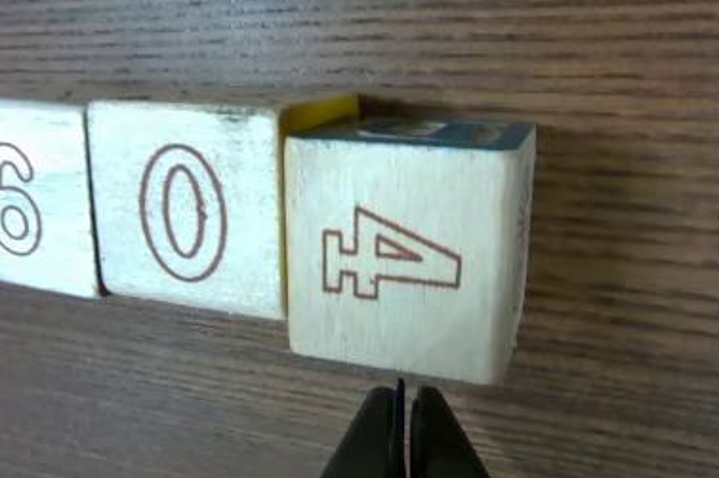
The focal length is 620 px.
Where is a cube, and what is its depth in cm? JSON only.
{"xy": [12, 164], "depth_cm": 9.2}
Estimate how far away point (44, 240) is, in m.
0.09
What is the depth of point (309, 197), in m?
0.08
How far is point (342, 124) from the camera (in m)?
0.09
